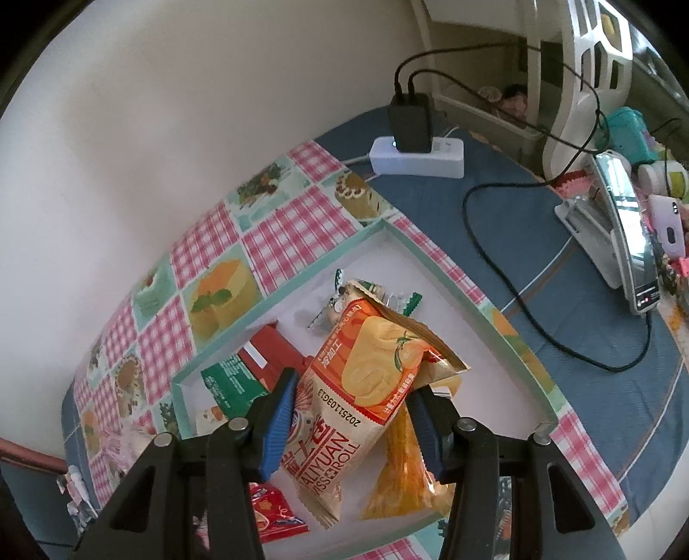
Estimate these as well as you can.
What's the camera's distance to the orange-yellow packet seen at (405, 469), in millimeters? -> 124 millimeters.
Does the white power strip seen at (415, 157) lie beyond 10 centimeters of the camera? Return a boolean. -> True
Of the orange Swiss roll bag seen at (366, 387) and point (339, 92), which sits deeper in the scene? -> Point (339, 92).
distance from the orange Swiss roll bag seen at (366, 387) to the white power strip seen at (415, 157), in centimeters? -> 26.8 centimeters.
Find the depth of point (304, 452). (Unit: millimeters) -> 91 millimeters.
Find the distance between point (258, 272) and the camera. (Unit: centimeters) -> 29.0 centimeters.
